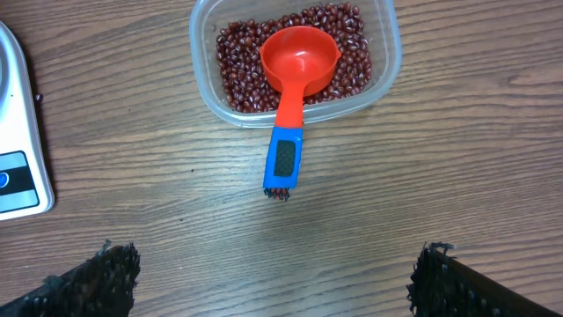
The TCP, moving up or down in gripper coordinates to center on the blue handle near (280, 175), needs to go 2 cm down.
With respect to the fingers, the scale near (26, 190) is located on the left.
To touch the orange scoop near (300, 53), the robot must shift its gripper 2 cm to the right, 5 cm up and 21 cm forward.
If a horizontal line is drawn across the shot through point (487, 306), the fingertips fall above it.
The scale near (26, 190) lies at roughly 28 cm from the camera.
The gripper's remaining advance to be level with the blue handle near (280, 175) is 10 cm.
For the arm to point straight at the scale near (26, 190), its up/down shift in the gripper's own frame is 7 cm down.
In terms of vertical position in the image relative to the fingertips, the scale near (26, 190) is further up.
